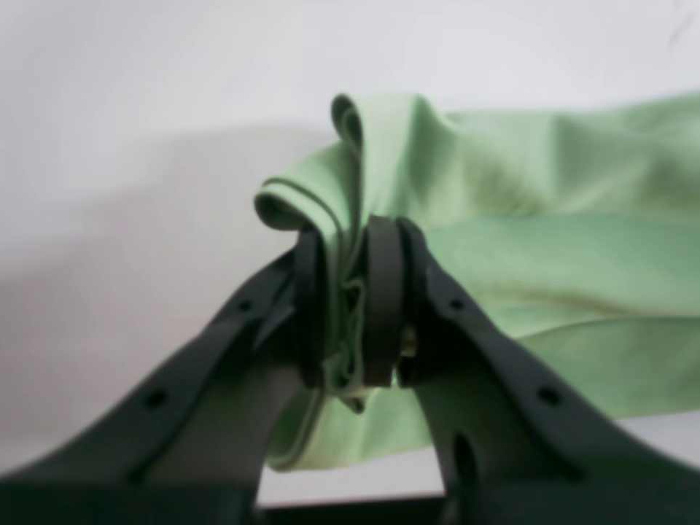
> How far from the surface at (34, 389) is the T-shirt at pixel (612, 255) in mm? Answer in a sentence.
I'd say 269 mm.
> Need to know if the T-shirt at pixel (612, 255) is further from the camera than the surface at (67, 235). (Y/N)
N.
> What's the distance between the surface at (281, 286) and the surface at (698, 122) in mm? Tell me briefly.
~177 mm
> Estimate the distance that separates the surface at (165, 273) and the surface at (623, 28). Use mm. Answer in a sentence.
The distance is about 215 mm.
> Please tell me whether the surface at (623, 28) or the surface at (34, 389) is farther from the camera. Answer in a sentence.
The farther one is the surface at (34, 389).
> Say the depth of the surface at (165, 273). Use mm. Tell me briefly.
Roughly 180 mm.
